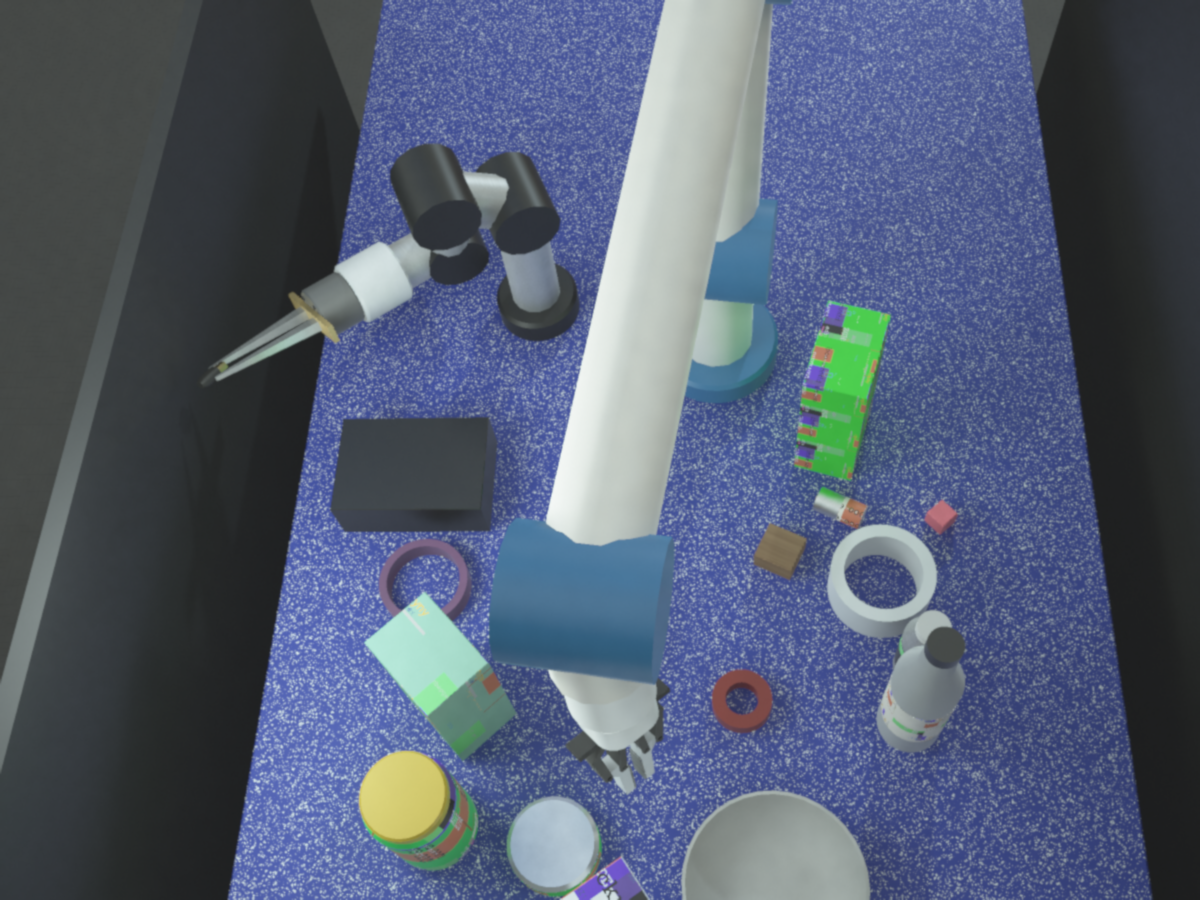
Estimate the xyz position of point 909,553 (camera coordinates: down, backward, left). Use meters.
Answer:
(0.102, -1.239, -0.306)

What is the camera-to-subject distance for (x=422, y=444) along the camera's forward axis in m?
1.32

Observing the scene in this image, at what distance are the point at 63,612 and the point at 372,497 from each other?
0.32 metres

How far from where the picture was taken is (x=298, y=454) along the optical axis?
5.525 feet

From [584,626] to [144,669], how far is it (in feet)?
2.00

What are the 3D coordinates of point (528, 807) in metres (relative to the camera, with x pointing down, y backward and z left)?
(0.331, -1.160, 0.066)

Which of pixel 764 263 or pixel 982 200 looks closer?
pixel 764 263

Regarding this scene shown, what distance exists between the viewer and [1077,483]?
1294mm

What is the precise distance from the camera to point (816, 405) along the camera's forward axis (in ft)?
3.95

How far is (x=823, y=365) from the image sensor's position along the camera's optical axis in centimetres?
118.3

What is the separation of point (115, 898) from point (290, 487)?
60.4cm

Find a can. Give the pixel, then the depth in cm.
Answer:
[554,846], 114.1 cm

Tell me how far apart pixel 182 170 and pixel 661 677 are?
72.8cm

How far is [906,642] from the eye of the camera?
3.764 ft

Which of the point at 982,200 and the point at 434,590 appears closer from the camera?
the point at 434,590

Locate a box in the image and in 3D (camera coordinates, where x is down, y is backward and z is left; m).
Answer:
[840, 389], at (-0.056, -1.169, -0.224)

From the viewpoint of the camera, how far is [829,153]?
151.9 centimetres

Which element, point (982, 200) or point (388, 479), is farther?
point (982, 200)

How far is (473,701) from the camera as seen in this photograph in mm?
1128
